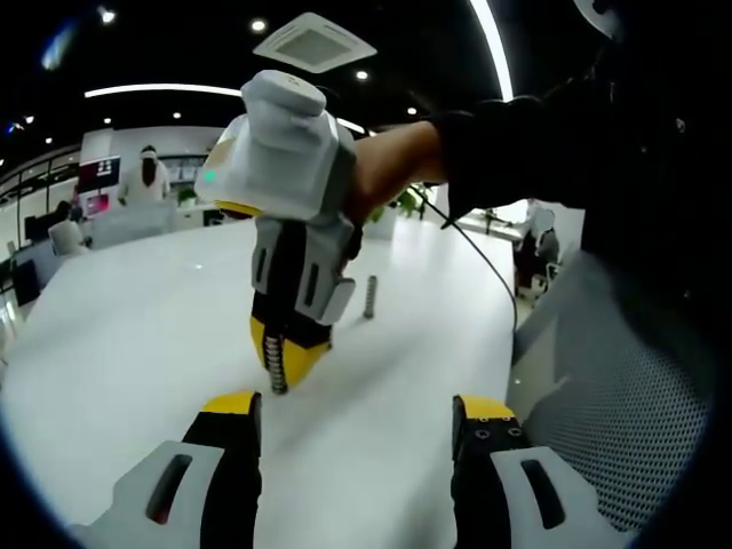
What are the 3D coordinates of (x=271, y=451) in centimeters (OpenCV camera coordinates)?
(-6.4, 11.7, 13.0)

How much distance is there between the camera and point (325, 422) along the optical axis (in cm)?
16.4

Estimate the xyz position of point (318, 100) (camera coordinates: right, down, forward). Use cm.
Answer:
(-2.1, -8.4, 8.5)

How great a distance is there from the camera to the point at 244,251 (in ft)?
1.976

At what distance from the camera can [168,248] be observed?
1.919 feet

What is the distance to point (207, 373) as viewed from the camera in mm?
186

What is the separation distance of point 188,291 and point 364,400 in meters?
0.352

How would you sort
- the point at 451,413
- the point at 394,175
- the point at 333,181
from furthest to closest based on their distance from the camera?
1. the point at 451,413
2. the point at 394,175
3. the point at 333,181

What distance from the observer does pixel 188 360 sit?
0.632 feet

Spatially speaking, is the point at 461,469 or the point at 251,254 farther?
the point at 251,254

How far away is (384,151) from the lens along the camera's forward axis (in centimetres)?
14.5

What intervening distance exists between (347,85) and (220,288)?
13.581 ft

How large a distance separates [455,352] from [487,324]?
116 millimetres

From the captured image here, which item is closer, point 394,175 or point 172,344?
point 394,175

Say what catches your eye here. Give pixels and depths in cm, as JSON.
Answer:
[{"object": "spring", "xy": [276, 364], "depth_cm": 17.3}]

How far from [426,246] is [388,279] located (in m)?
0.471

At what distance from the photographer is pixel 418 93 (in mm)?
2931

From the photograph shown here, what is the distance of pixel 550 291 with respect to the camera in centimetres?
27.9
